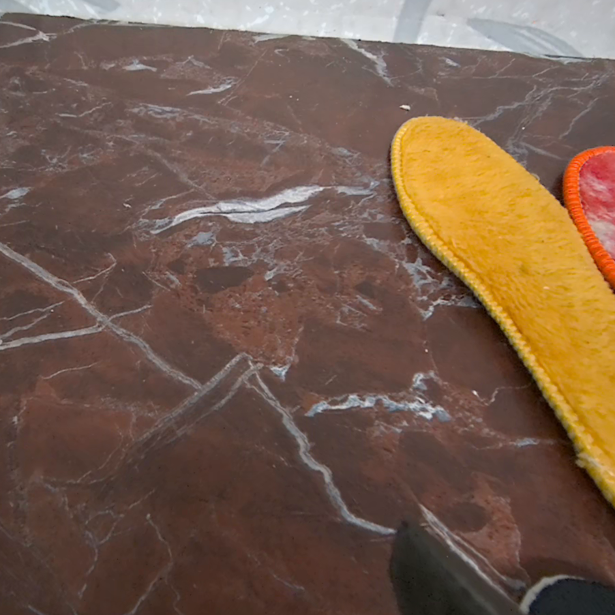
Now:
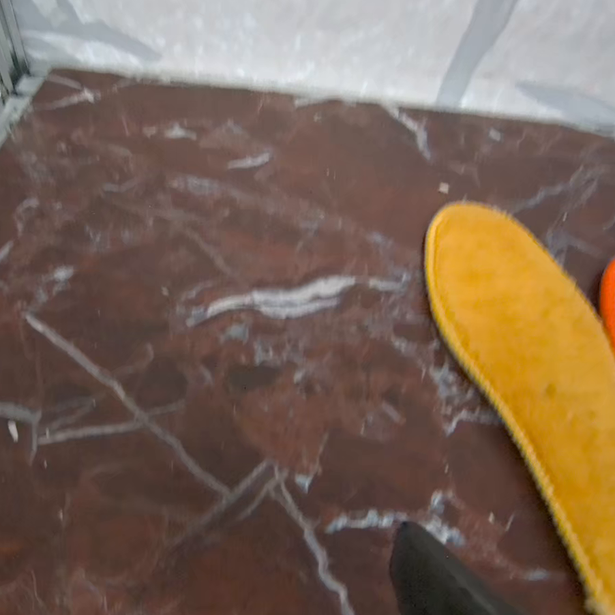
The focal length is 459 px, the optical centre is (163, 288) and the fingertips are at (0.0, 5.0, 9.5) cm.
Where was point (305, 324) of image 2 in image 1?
[274, 228]
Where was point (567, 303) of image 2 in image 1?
[533, 194]
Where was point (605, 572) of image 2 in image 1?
[594, 427]
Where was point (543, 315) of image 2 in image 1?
[510, 205]
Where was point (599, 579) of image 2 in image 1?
[588, 434]
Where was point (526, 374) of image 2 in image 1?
[499, 256]
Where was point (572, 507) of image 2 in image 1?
[555, 371]
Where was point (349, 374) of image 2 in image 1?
[322, 270]
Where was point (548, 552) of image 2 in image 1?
[534, 420]
